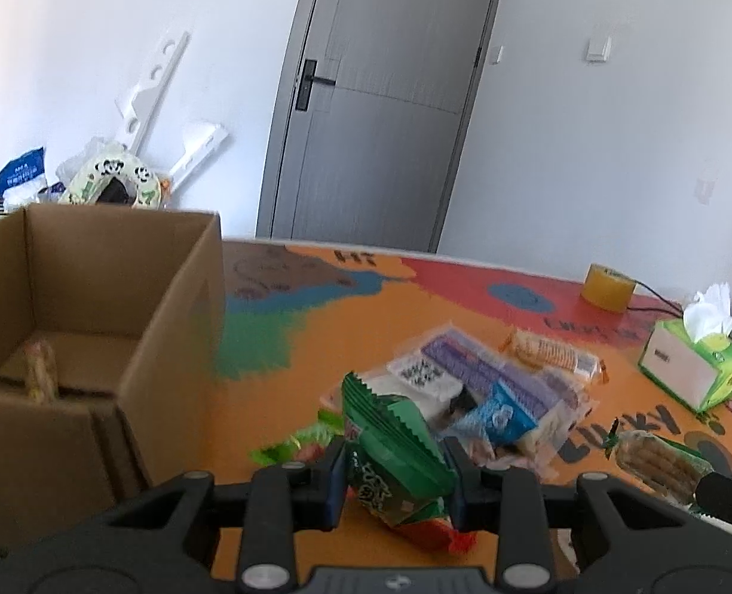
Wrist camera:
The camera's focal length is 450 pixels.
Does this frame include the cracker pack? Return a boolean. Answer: True
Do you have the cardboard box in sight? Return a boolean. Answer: True
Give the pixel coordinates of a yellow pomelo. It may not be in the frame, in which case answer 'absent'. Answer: absent
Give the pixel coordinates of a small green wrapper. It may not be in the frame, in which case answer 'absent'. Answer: (x=294, y=445)
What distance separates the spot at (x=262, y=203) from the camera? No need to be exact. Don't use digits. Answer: One hundred eighty-eight centimetres.
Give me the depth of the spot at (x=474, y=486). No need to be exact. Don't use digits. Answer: Ten centimetres.
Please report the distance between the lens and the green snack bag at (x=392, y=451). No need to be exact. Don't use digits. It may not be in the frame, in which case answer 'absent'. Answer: Twelve centimetres.
